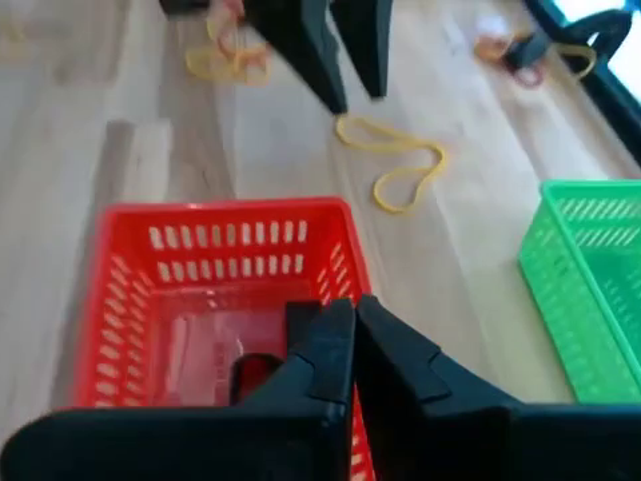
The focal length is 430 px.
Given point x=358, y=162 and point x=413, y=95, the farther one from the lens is point x=413, y=95.
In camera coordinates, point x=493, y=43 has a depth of 42 cm.
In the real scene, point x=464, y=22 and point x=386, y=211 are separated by 28 cm, point to point.
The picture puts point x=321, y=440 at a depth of 3 cm.
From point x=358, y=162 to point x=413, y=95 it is 10 cm.
